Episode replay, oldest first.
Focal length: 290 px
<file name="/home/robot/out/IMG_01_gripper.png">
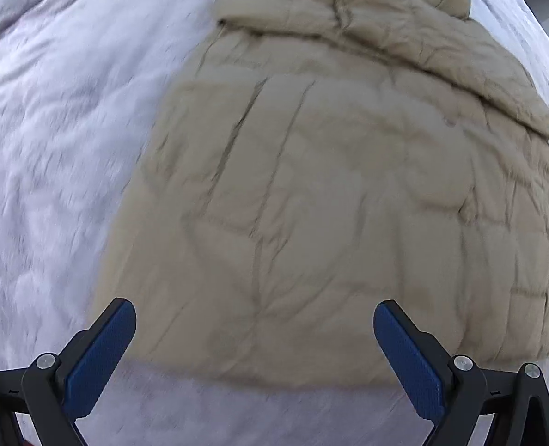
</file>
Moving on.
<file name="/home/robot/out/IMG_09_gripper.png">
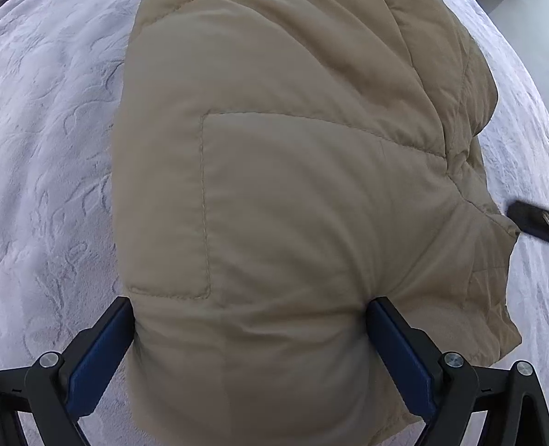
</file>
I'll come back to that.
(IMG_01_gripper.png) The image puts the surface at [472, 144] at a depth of 24 cm.
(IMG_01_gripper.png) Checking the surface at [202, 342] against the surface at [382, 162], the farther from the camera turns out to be the surface at [382, 162].
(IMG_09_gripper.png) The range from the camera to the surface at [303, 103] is 9 cm.
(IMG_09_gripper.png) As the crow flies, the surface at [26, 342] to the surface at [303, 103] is 22 cm.
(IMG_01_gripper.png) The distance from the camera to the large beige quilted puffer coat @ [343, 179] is 20 cm.
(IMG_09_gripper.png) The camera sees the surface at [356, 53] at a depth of 11 cm.
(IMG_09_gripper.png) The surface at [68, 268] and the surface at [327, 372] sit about 16 cm from each other.
